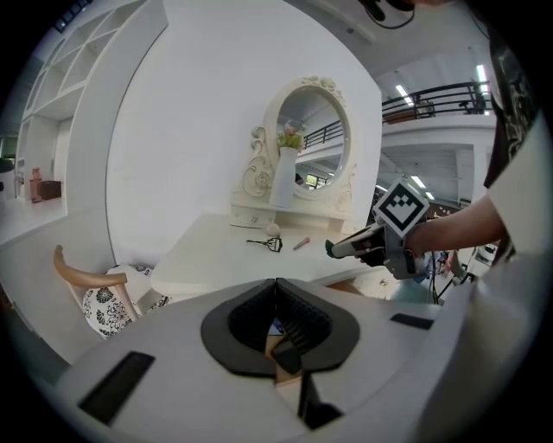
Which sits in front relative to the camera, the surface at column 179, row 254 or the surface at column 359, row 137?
surface at column 179, row 254
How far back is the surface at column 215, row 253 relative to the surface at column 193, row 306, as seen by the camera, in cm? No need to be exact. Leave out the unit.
21
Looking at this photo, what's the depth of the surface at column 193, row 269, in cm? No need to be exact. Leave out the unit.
20
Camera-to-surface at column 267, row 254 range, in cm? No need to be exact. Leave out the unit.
31
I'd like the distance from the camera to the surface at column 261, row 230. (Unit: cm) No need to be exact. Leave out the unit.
48
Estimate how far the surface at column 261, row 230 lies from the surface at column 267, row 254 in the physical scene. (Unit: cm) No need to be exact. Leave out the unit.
17
